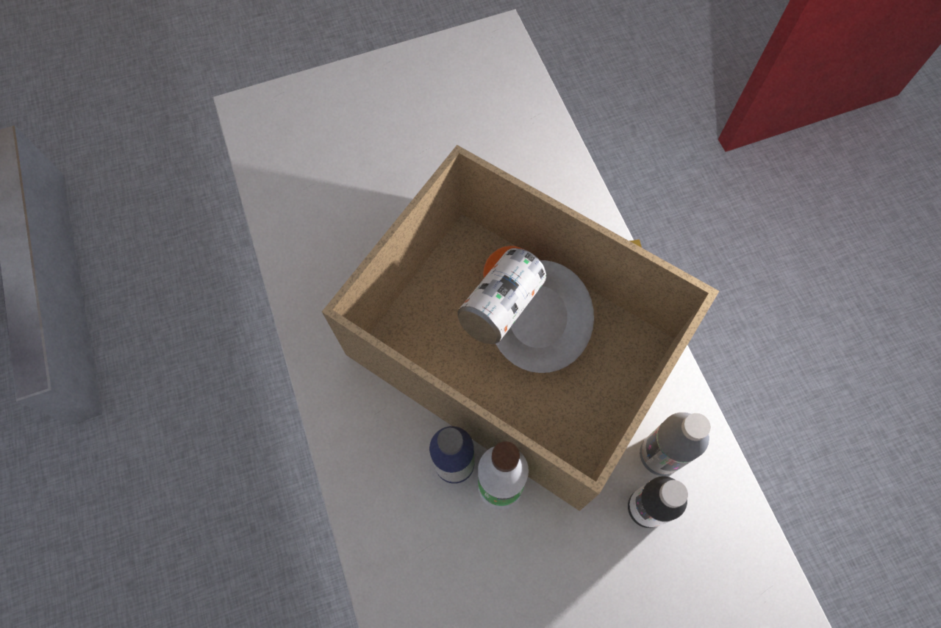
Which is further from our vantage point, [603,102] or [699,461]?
[603,102]

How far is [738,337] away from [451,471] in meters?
1.232

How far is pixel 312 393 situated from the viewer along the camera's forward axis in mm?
1008

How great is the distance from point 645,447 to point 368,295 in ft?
1.402

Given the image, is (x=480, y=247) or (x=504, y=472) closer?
(x=504, y=472)

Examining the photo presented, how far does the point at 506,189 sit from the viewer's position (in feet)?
3.155

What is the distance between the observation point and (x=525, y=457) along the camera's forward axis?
2.834ft

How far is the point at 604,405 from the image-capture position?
0.992 meters

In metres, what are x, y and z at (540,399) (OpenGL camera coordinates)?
(0.101, -0.123, -0.997)

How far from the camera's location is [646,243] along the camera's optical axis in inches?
76.93

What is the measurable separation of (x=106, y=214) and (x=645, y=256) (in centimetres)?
171.3

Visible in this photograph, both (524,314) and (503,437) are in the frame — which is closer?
(503,437)

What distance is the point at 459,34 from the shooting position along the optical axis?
125.6 cm

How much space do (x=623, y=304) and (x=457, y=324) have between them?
249 mm

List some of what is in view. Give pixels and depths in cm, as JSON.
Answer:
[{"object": "bottle", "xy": [658, 502], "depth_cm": 82.5}]

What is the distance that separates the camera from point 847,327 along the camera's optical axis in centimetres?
185.2

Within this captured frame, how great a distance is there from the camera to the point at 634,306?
3.345 ft

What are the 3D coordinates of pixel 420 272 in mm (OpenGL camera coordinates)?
(-78, 64, -1075)
